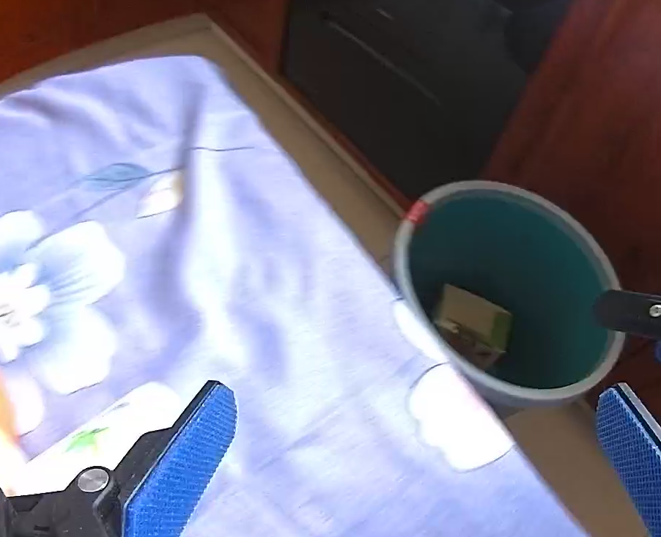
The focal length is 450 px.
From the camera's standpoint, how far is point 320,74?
921mm

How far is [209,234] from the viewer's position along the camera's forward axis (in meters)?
0.29

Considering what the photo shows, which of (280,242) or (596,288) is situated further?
(596,288)

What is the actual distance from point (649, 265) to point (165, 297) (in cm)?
55.8

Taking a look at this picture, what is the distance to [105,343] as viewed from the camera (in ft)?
0.79

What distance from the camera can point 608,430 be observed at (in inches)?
3.47

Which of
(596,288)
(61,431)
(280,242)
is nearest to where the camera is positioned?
(61,431)

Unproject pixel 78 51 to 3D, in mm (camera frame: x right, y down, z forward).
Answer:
(-798, -636, 1102)

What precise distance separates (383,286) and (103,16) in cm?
130.1

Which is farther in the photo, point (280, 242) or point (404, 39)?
point (404, 39)

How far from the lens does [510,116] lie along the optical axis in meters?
0.57

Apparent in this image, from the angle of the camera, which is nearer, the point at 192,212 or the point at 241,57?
the point at 192,212

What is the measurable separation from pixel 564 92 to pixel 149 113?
0.47 meters

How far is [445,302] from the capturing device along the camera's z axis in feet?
1.76

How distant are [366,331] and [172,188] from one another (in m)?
0.17

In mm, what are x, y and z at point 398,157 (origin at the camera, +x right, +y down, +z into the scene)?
(126, -213, 835)

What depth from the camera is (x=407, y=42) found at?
666 millimetres

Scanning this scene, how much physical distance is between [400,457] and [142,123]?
12.63 inches

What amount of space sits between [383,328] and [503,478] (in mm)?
115

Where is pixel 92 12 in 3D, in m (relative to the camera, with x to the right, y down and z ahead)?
(-0.733, -0.722, 1.029)

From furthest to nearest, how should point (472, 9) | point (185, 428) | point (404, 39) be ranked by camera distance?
point (404, 39)
point (472, 9)
point (185, 428)

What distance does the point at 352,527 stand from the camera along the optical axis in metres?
0.20

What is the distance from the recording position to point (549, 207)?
0.43 metres
